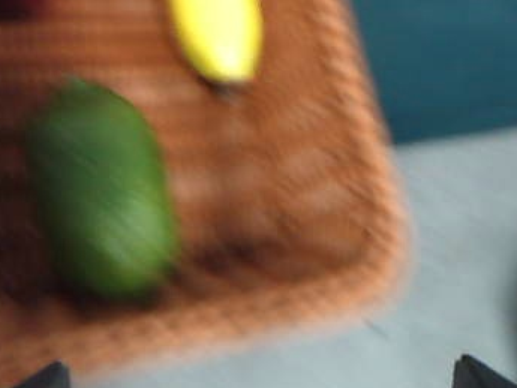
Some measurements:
Check the length of the avocado.
86 mm
Test: the avocado width greater than 90 mm? Write 1 for yes and 0 for no.
0
Estimate the distance that separates the avocado at (101, 189) and the wicker basket at (358, 231).
105 mm
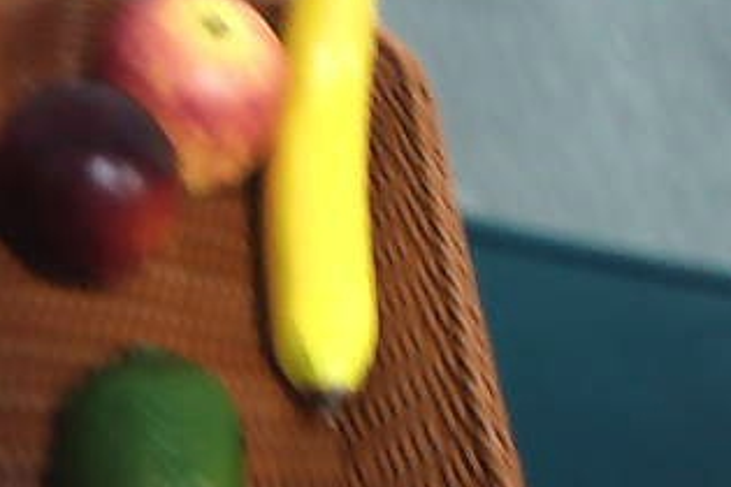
Test: the dark red-purple fruit width greater than 100 mm? Write 1 for yes and 0 for no.
0
Estimate the distance that separates the flat dark tray at (671, 418) and the banana at (323, 189).
204 mm
